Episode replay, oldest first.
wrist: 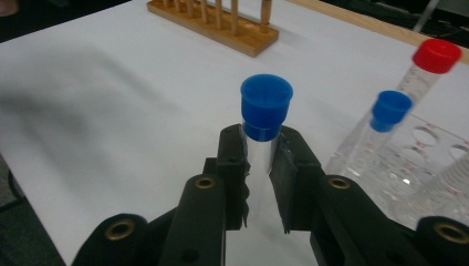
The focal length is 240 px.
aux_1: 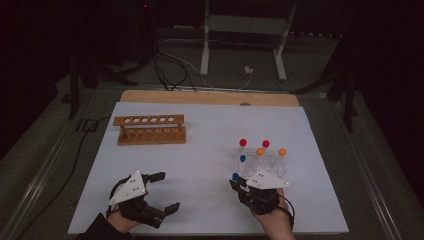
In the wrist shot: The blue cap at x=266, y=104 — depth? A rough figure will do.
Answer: approx. 6 centimeters
